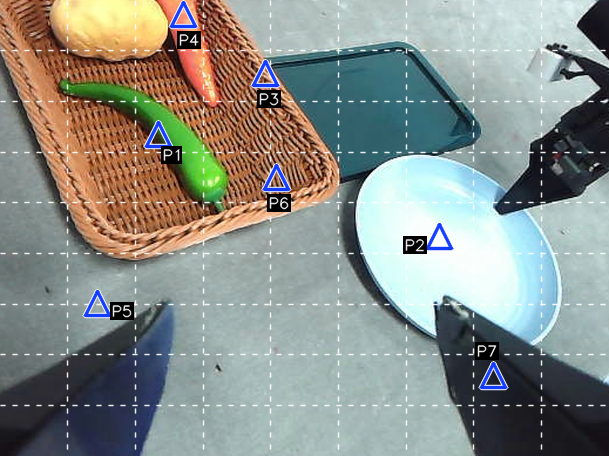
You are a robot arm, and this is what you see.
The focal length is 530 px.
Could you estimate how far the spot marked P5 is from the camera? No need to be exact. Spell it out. thirty-six centimetres
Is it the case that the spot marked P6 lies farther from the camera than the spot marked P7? yes
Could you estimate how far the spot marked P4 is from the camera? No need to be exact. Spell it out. forty-six centimetres
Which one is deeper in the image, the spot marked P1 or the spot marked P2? the spot marked P2
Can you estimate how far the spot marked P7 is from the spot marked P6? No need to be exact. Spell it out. thirty-five centimetres
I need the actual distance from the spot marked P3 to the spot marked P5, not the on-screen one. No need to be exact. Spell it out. twenty-three centimetres
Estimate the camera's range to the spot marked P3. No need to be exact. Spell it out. forty-five centimetres
